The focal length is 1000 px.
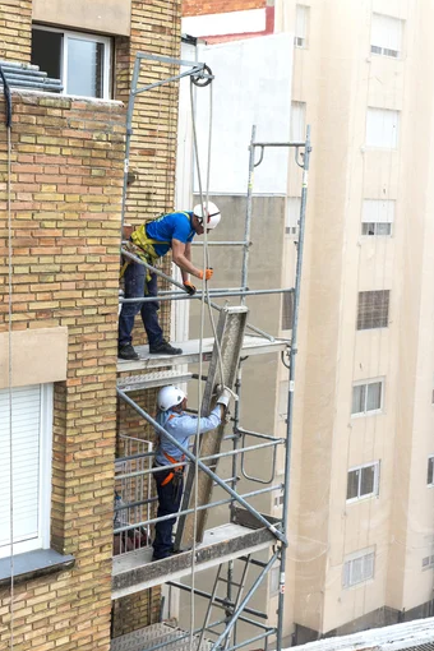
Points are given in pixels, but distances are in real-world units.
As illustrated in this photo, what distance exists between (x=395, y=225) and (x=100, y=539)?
1636 cm

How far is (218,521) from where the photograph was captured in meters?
21.3

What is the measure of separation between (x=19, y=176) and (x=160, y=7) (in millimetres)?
5183

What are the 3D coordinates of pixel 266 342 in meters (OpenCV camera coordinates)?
(0.59, 0.21, 12.05)

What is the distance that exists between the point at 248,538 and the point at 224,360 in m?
2.25

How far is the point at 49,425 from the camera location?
9.34m

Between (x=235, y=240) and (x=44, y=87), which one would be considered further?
(x=235, y=240)

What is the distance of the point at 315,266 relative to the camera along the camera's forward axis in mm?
23201

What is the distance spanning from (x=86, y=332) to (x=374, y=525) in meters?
17.3

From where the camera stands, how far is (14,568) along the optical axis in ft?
29.3

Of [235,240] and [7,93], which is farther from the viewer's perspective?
[235,240]

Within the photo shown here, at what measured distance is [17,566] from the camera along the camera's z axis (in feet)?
29.5

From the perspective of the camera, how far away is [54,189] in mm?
8914

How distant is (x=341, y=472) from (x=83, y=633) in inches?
581

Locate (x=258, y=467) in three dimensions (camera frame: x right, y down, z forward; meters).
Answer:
(0.91, 3.14, 22.10)

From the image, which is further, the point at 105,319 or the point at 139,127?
the point at 139,127

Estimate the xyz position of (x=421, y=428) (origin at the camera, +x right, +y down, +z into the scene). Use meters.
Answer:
(5.16, 2.59, 25.23)

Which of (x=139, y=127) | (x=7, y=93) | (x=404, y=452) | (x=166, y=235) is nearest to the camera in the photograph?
(x=7, y=93)

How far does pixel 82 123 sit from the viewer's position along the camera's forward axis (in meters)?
9.04

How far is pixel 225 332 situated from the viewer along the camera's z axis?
10.8m

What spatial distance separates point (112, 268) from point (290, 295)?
43.5 ft

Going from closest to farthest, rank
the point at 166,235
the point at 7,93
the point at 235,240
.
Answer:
the point at 7,93 → the point at 166,235 → the point at 235,240

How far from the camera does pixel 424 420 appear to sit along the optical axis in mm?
25258
